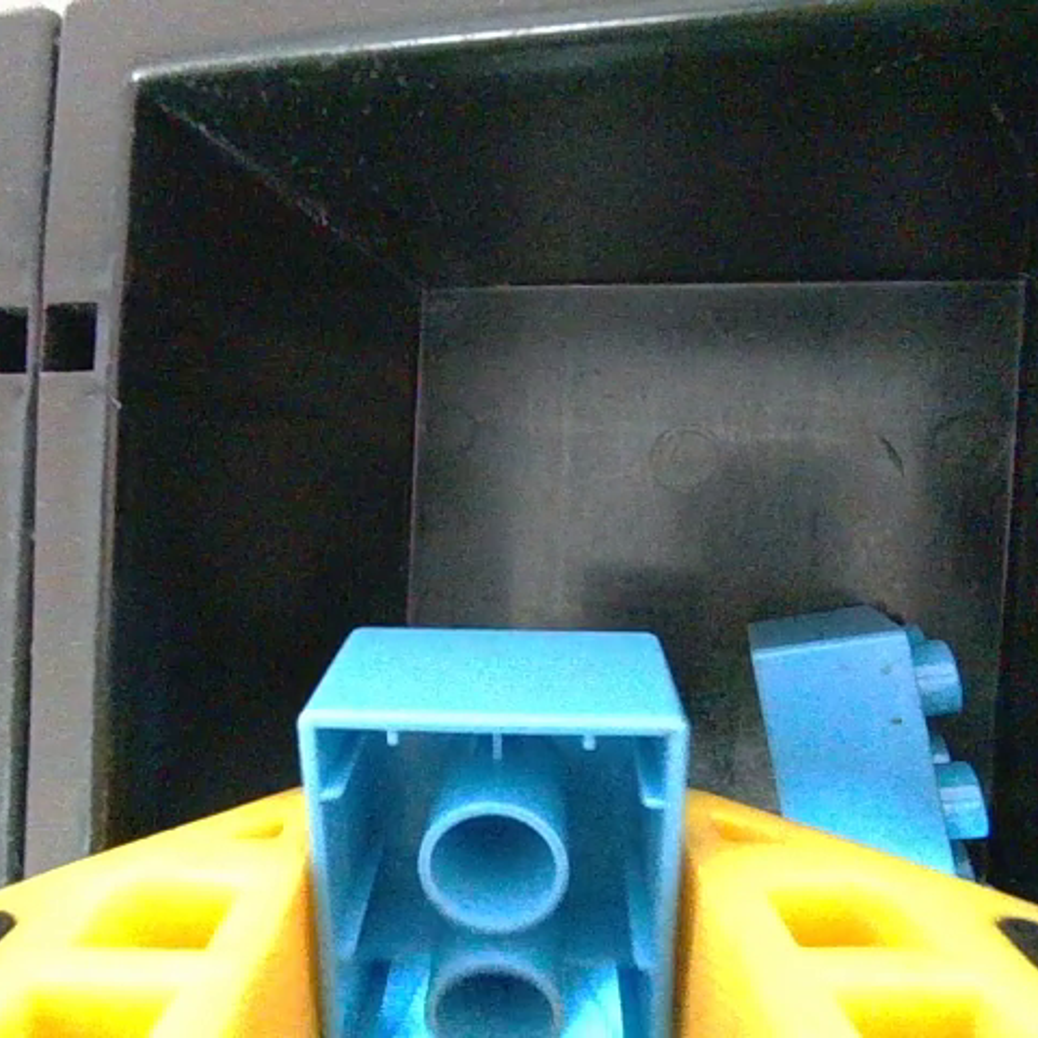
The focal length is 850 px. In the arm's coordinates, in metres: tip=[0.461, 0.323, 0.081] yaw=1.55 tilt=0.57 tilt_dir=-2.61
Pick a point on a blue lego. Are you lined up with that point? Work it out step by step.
Blue lego: at (494, 773)
Where the gripper would land: (503, 829)
Error right in the picture ≈ 0.005 m
Error up in the picture ≈ 0.011 m
Picture right, in the arm's axes = (cos(yaw), sin(yaw)) = (cos(1.55), sin(1.55)) = (0.021, 1.000)
Picture up, in the arm's axes = (-sin(yaw), cos(yaw)) = (-1.000, 0.021)
Move = error right * picture right + error up * picture up = 0.005 * (0.021, 1.000) + 0.011 * (-1.000, 0.021) = (-0.011, 0.005) m
New position = tip + move = (0.461, 0.323) + (-0.011, 0.005) = (0.450, 0.328) m
Length of the move = sqrt((-0.011)^2 + 0.005^2) = 0.012 m
Lined up (within 0.02 m)? 0.012 < 0.02, so yes
